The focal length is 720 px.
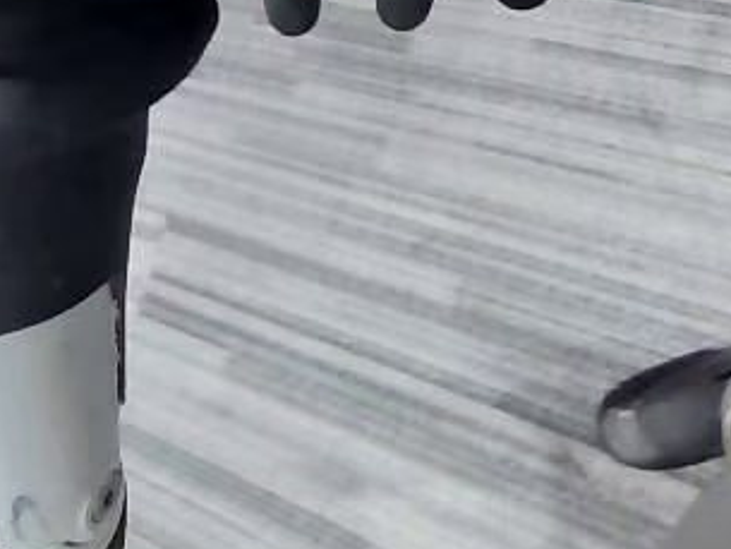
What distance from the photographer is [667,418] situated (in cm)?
52.0

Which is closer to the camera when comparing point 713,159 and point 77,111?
point 77,111

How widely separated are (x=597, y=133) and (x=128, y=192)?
0.574 m

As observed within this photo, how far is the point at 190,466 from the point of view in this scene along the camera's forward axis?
0.656 meters

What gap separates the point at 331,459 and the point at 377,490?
0.143 ft

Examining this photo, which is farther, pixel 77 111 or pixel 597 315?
pixel 597 315

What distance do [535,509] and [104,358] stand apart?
22.07 inches

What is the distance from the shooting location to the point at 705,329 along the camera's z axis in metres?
0.567

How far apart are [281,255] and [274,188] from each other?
2.48 inches

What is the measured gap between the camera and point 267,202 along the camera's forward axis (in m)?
0.656

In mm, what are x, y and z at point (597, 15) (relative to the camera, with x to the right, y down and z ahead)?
(192, -215, 595)

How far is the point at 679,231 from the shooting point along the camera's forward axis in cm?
57.4

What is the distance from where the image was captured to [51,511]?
7.5 cm

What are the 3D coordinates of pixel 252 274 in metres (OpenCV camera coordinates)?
(-0.102, -0.001, 0.653)

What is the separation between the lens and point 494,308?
0.599m

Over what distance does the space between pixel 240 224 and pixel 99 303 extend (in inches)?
23.69

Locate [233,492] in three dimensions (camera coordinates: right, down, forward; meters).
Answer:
(-0.115, 0.185, 0.643)

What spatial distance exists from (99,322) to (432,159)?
56.2 cm

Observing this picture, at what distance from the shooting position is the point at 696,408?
50.7 centimetres

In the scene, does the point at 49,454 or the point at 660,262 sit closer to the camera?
the point at 49,454

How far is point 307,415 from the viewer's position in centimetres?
62.9
